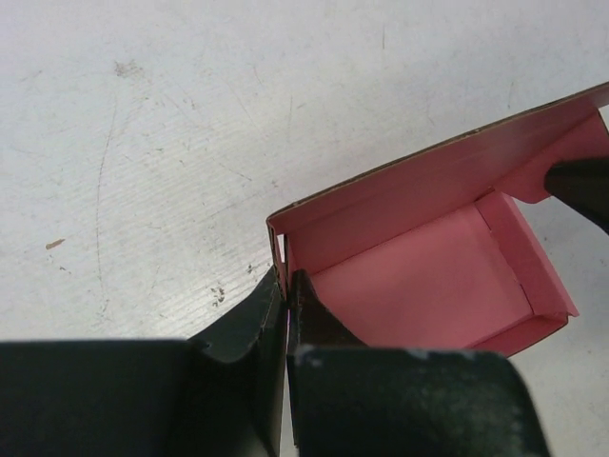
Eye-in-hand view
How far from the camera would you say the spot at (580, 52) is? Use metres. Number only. 0.271
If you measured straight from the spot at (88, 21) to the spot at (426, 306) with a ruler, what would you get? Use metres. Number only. 0.306
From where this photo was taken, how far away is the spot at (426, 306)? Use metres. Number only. 0.226
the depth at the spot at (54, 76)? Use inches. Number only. 10.2
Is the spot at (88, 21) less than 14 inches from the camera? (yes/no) Yes.
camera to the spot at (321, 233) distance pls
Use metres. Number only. 0.145
